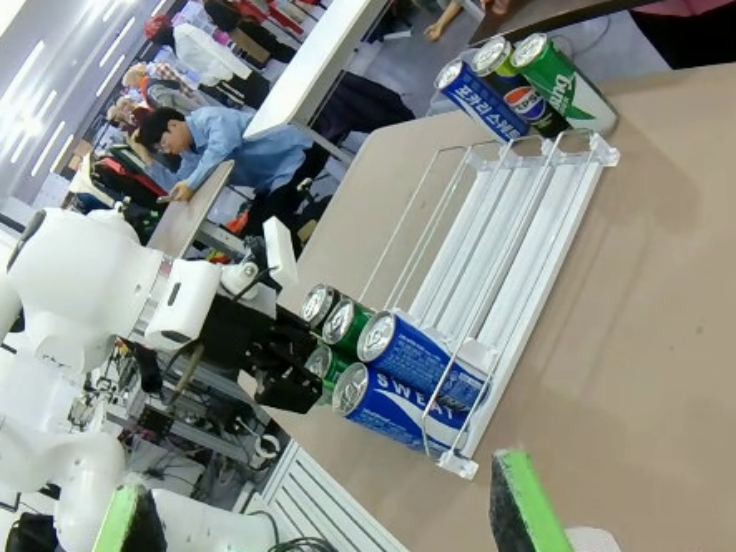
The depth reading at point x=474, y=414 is 58.2 centimeters.
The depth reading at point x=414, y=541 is 57.3 centimeters.
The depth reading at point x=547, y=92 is 61.5 centimeters.
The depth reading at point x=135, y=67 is 514.2 centimeters.
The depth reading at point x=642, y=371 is 46.4 centimeters.
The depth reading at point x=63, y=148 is 527.0 centimeters.
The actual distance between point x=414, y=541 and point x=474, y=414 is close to 14.4 centimeters.
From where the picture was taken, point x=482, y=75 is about 68.2 centimeters away.
